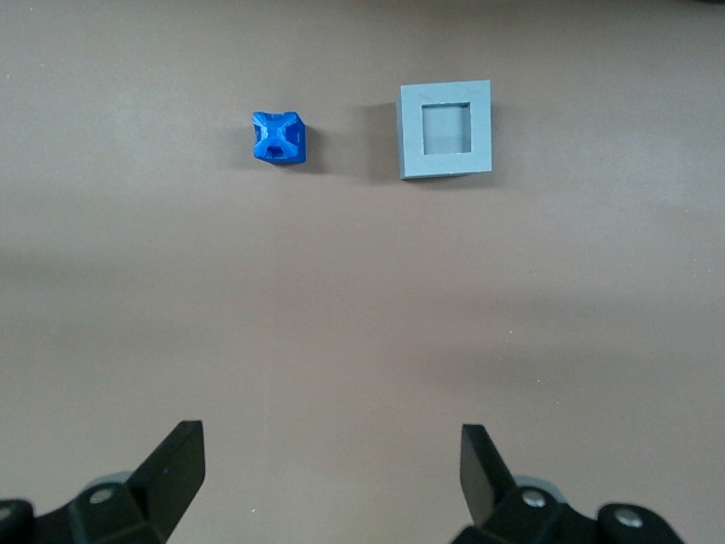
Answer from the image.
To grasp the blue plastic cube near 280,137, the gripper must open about 5.1 centimetres.
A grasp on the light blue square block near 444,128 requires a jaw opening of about 9.9 centimetres.
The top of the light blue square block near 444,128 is 7.2 centimetres above the tabletop.
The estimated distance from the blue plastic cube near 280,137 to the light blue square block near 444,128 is 17.4 centimetres.
